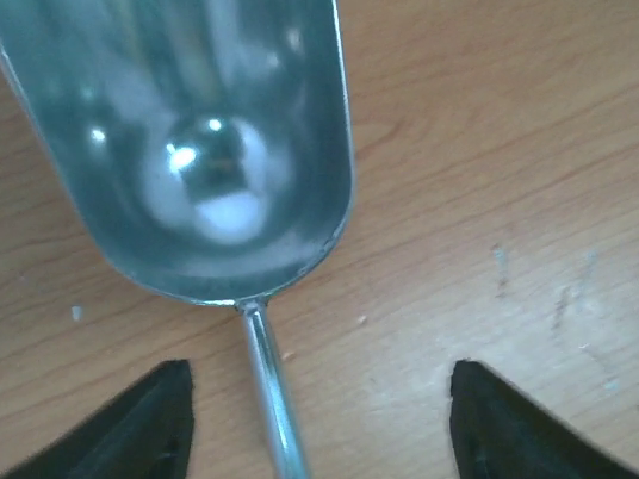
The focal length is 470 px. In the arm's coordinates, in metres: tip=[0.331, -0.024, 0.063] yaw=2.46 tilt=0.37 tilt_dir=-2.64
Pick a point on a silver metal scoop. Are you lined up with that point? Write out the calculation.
Silver metal scoop: at (172, 61)
Spot straight below the gripper: (300, 320)
Offset right in the picture ≈ -0.035 m
Offset up in the picture ≈ 0.075 m
Picture right, in the arm's axes = (cos(yaw), sin(yaw)) = (cos(2.46), sin(2.46)) = (-0.777, 0.630)
Picture up, in the arm's axes = (-sin(yaw), cos(yaw)) = (-0.630, -0.777)
Move = offset right × picture right + offset up × picture up = -0.035 × (-0.777, 0.630) + 0.075 × (-0.630, -0.777) = (-0.020, -0.080) m
New position = tip + move = (0.331, -0.024) + (-0.020, -0.080) = (0.311, -0.104) m
Distance to move = √((-0.020)² + (-0.080)²) = 0.082 m
Lined up (within 0.02 m)? 0.082 ≥ 0.02, so no
